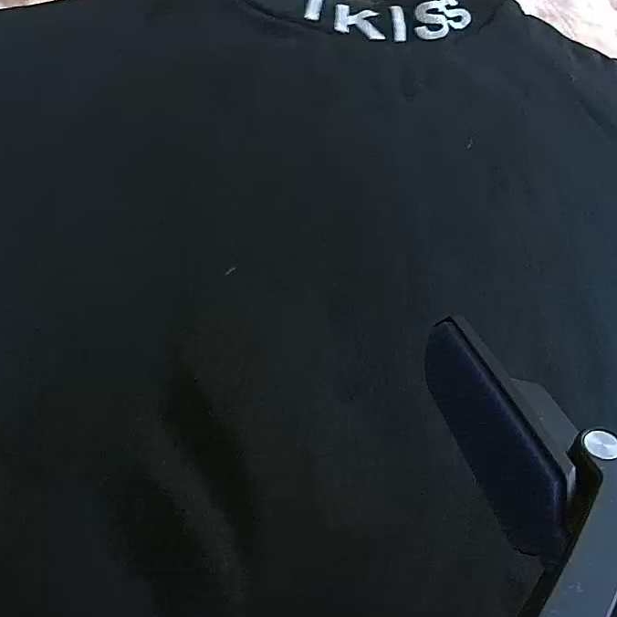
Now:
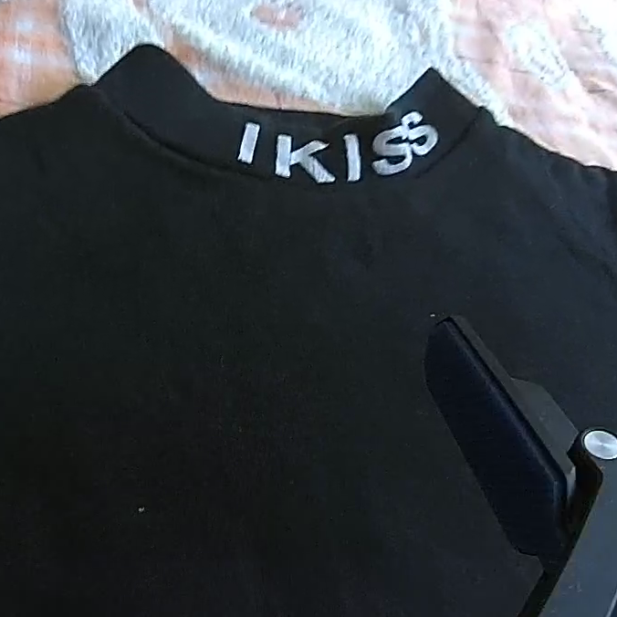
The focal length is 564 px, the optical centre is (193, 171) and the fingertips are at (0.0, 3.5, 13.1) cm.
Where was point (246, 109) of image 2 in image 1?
out of view
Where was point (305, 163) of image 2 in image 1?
[360, 24]
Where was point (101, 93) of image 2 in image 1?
out of view
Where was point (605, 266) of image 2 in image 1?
out of view
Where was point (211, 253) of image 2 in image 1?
[286, 78]
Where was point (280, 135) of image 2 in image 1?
[339, 4]
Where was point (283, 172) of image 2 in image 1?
[342, 29]
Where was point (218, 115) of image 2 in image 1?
out of view
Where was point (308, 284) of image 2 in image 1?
[363, 106]
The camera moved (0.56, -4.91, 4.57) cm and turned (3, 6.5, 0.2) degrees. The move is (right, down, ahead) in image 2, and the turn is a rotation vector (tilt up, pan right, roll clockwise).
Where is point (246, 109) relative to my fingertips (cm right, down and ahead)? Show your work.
Same point in image 1: out of view, so can't triangulate
Estimated depth: about 20.9 cm
Right of the camera = (x - centre x) * depth / focal length = (246 - 193) * 20.9 / 564 = 2.0 cm
Down from the camera = (y - centre y) * depth / focal length = (109 - 171) * 20.9 / 564 = -2.3 cm
From the fingertips = (right, down, depth) - fingertips = (2.0, -2.3, 20.9) - (0.0, 3.5, 13.1) = (2.0, -5.8, 7.8) cm
Between the fingers? no
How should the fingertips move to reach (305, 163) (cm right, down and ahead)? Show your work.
Same point in image 1: (360, 24)
Lens distortion: too large to triangulate
Estimated depth: about 19.7 cm
Right of the camera = (x - centre x) * depth / focal length = (305 - 193) * 19.7 / 564 = 3.9 cm
Down from the camera = (y - centre y) * depth / focal length = (163 - 171) * 19.7 / 564 = -0.3 cm
From the fingertips = (right, down, depth) - fingertips = (3.9, -0.3, 19.7) - (0.0, 3.5, 13.1) = (3.9, -3.8, 6.6) cm
Between the fingers? no
